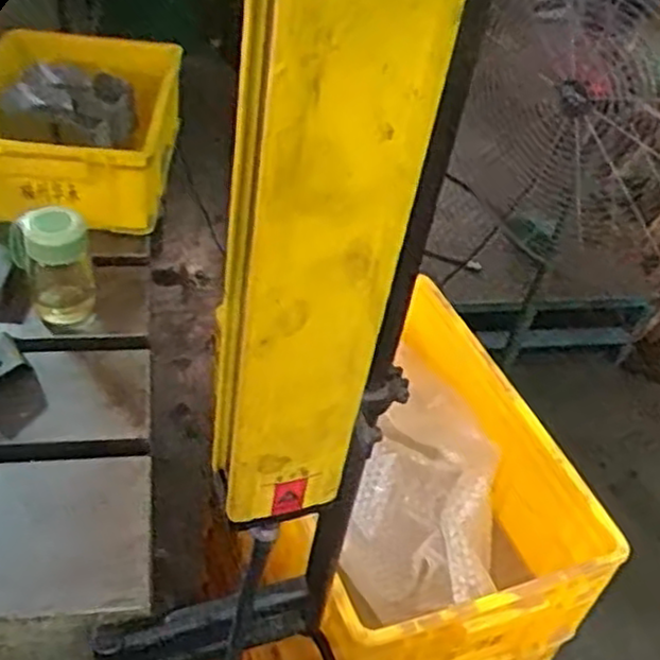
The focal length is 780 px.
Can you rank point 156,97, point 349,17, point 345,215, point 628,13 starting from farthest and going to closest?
point 628,13 → point 156,97 → point 345,215 → point 349,17

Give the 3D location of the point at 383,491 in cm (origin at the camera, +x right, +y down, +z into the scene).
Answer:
(6.8, 20.5, 99.4)

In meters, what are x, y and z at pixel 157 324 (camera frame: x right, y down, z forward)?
(-0.576, -0.020, 2.588)

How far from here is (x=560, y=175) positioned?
1.598m

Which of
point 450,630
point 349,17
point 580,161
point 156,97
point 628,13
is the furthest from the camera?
point 580,161

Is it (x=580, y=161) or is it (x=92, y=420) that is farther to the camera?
(x=580, y=161)

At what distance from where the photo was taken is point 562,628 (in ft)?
2.968

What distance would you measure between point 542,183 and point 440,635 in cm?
109.1

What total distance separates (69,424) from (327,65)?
0.618 metres

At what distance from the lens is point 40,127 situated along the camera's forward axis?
107.3 cm

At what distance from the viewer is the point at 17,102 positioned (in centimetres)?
110.6

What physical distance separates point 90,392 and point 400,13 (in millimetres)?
669

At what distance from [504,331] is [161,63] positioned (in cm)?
160.4

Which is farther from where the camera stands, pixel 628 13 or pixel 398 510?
pixel 628 13

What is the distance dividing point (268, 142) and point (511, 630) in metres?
0.749

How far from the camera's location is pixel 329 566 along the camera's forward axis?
685 millimetres

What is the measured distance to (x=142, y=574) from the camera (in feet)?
2.234

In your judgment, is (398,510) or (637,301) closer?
(398,510)

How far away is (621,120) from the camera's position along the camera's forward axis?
1447 mm

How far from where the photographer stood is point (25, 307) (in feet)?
2.951

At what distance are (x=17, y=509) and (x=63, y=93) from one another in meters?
0.659

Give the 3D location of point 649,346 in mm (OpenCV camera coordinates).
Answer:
(1121, 57, 2775)

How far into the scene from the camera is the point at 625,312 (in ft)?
8.343
